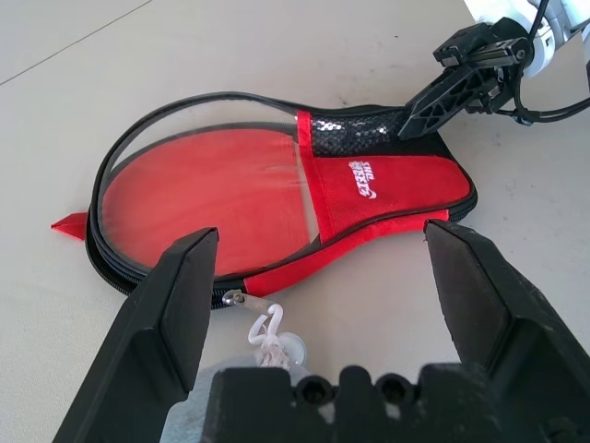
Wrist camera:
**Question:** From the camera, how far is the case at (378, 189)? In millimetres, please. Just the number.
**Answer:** 278

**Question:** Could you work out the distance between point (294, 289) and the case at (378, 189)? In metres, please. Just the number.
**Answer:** 0.101

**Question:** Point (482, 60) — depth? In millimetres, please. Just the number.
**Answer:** 269

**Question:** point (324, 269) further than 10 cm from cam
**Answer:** yes

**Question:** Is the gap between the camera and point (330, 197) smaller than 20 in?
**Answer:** yes

